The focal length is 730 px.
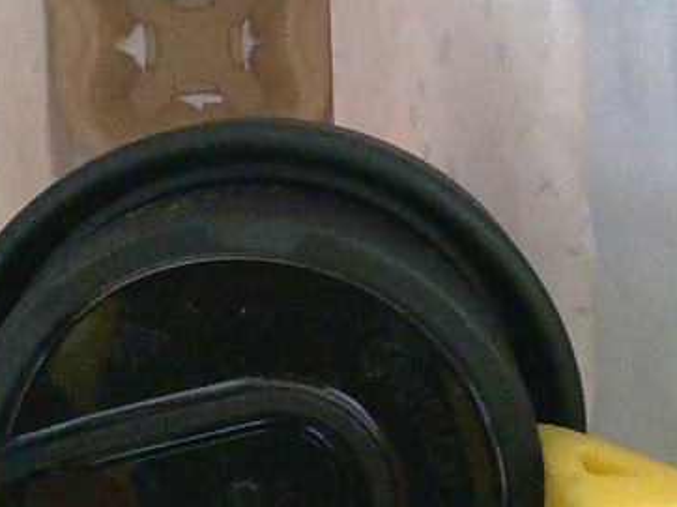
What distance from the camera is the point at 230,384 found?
0.077 meters

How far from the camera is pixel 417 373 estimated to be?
3.09 inches

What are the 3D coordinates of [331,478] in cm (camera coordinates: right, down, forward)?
(-0.1, 2.4, 8.1)

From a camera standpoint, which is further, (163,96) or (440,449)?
(163,96)

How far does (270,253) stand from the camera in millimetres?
75

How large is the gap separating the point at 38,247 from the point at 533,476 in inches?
2.42

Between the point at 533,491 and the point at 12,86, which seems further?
the point at 12,86

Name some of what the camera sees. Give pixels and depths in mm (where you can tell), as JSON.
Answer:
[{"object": "white paper bag", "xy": [470, 25]}, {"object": "brown pulp carrier", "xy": [189, 25], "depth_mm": 300}, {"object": "takeout coffee", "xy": [245, 399], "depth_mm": 76}]

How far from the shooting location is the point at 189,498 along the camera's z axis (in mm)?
80

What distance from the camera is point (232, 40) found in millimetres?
302

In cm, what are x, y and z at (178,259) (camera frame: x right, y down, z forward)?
(-1.6, 0.1, 7.4)

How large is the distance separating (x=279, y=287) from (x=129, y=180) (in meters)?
0.025

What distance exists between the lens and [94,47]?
10.47 inches

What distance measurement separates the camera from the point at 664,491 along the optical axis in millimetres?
79

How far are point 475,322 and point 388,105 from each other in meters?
0.148

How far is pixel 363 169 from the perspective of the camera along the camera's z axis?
0.087 m

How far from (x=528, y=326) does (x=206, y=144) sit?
0.045 metres
